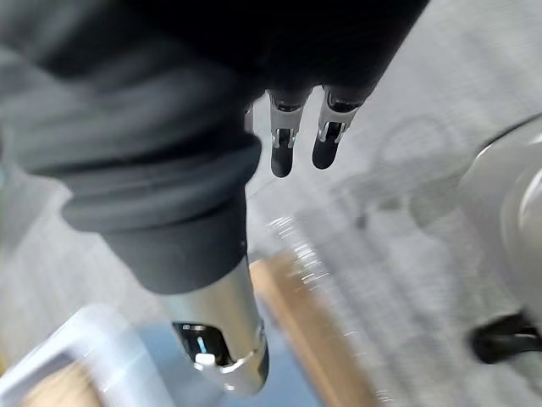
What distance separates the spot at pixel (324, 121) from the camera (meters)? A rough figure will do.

around 0.15 m

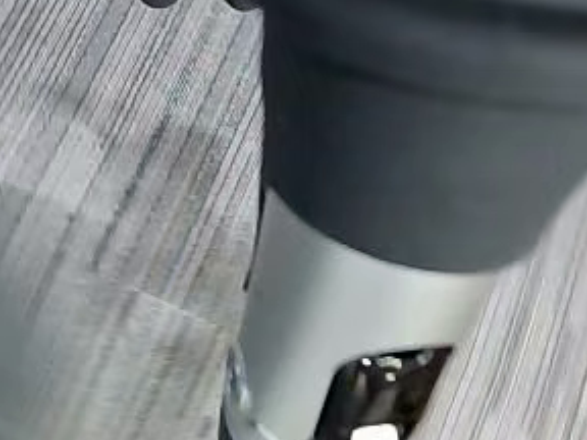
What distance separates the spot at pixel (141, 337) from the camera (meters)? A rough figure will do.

around 0.58 m

